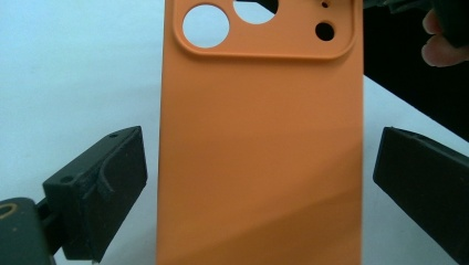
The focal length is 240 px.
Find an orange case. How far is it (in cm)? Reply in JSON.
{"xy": [259, 182], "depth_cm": 7.3}
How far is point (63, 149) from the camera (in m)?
0.142
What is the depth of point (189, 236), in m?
0.072
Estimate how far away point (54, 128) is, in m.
0.150
